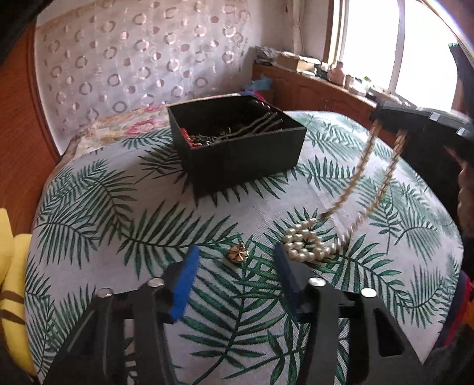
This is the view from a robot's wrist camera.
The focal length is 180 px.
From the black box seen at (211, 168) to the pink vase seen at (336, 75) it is 174.8 centimetres.
